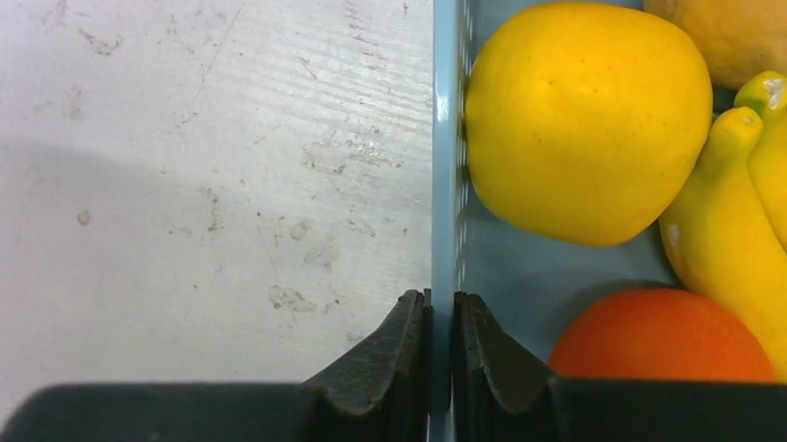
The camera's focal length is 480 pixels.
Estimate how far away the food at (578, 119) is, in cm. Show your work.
Physical span ≈ 6.3 cm
Edge pixels: (467, 89), (697, 152)
Span in pixels = sqrt((697 - 467)^2 + (152 - 89)^2) = 238 px
Distance = focal length * physical span / span in pixels = 480 * 6.3 / 238 = 12.7 cm
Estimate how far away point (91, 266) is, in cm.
22.0
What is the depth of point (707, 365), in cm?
13.9
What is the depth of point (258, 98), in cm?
20.3
